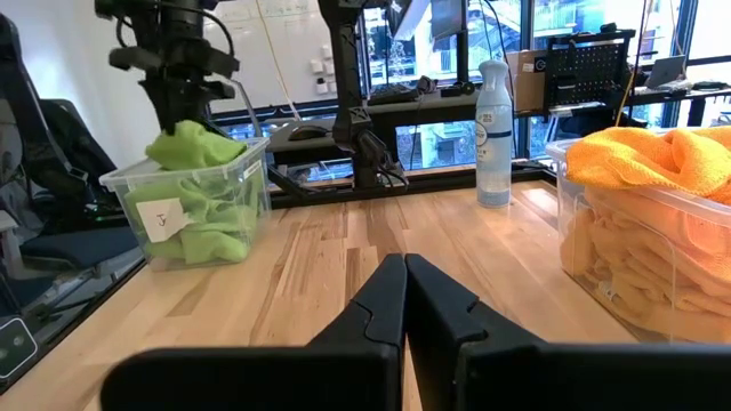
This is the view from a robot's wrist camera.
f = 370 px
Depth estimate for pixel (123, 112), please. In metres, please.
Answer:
about 3.044 m
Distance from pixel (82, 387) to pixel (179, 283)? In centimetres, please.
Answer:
about 18.1 cm
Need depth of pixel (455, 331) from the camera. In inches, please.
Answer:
about 2.5 in
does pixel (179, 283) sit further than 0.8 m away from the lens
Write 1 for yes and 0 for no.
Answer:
0
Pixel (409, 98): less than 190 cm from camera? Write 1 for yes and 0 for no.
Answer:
1
